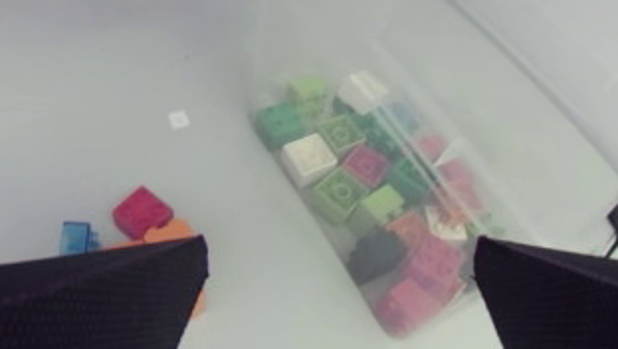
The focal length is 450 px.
The Euclidean distance from the container at (512,123) to the spot at (498,62) measures 0.050 m.
The distance of the spot at (232,116) from the spot at (40,26) is about 0.251 m.
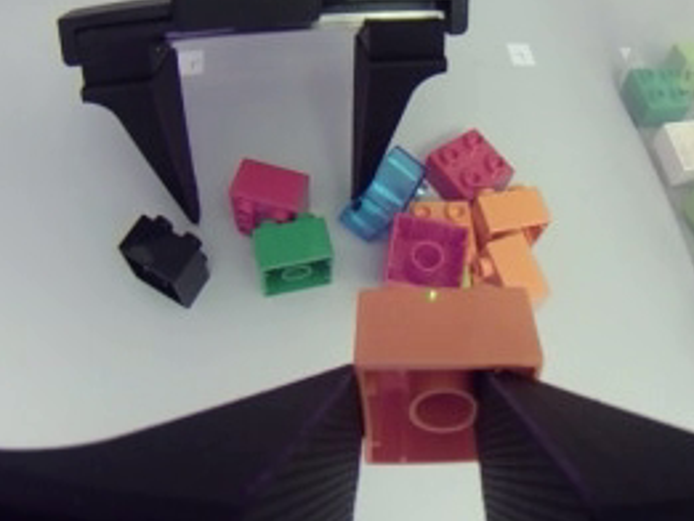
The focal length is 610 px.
The Euclidean distance from the spot at (339,267) to the orange brick at (450,362) measures 0.190 m.
The distance of the spot at (243,94) from the spot at (182,410) is about 0.170 m.
